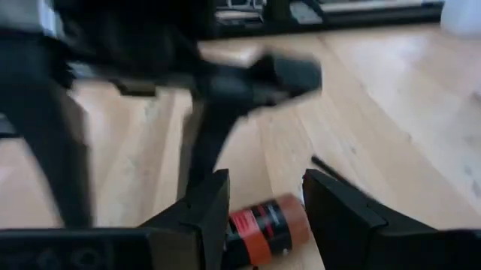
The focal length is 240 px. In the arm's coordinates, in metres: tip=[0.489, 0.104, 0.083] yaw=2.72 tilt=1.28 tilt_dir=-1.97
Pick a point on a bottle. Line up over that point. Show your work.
Bottle: at (267, 226)
Where the gripper would land: (266, 233)
Offset right in the picture: about 0.001 m
Offset up in the picture: about 0.004 m
Picture right, in the arm's axes = (cos(yaw), sin(yaw)) = (cos(2.72), sin(2.72)) = (-0.912, 0.409)
Picture up, in the arm's axes = (-sin(yaw), cos(yaw)) = (-0.409, -0.912)
Move = offset right * picture right + offset up * picture up = 0.001 * (-0.912, 0.409) + 0.004 * (-0.409, -0.912) = (-0.003, -0.003) m
New position = tip + move = (0.489, 0.104) + (-0.003, -0.003) = (0.486, 0.101) m
Length of the move = sqrt((-0.003)^2 + (-0.003)^2) = 0.004 m
Lined up before moving (within 0.02 m)? 0.004 < 0.02, so yes
